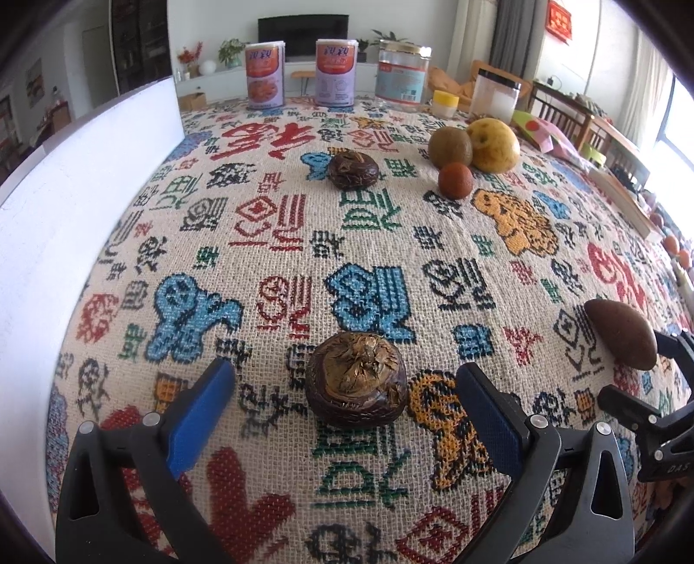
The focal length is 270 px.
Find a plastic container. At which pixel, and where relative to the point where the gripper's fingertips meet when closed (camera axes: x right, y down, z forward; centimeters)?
(494, 98), offset (26.8, -36.9, 20.0)

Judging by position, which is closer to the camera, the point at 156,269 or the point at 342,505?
the point at 342,505

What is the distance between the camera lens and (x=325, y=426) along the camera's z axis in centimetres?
10.0

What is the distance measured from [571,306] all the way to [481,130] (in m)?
0.19

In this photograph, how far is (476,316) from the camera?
0.14m

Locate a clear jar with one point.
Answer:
(403, 77)

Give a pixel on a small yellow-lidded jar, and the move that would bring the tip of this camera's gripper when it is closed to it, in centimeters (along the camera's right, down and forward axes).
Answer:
(446, 102), offset (17.5, -34.8, 22.1)

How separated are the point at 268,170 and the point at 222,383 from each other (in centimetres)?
19.0

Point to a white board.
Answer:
(86, 182)

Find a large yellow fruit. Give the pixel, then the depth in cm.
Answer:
(494, 145), 21.0 cm

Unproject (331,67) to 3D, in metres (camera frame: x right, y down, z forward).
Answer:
(-0.017, -0.324, 0.298)

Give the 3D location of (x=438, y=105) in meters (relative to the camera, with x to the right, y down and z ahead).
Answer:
(0.163, -0.311, 0.361)

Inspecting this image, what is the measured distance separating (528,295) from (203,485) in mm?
209

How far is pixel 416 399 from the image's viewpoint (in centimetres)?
10.8

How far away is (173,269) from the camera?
14.5 centimetres

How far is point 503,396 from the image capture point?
0.252 feet

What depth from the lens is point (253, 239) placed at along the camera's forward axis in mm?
163

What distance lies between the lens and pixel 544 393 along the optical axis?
4.19 inches

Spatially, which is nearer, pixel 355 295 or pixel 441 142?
pixel 355 295

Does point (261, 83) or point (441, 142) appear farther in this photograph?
point (261, 83)

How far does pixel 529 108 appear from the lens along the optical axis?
1470mm

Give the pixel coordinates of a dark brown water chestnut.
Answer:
(356,380)
